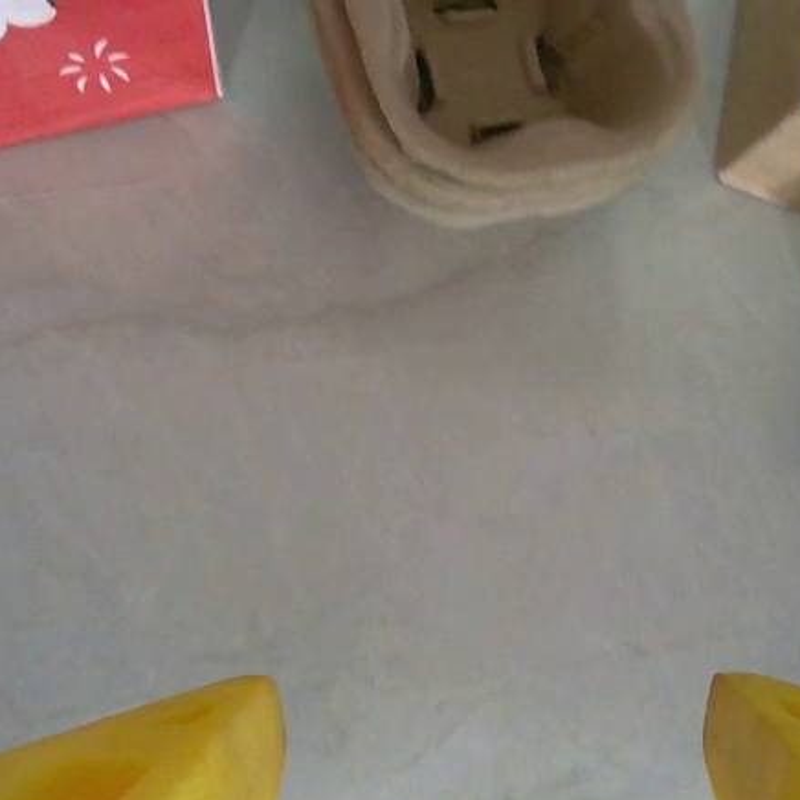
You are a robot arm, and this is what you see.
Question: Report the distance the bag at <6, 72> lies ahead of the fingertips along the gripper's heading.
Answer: approx. 15.6 cm

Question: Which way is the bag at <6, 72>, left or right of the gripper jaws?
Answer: left

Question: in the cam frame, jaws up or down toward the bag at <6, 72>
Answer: up

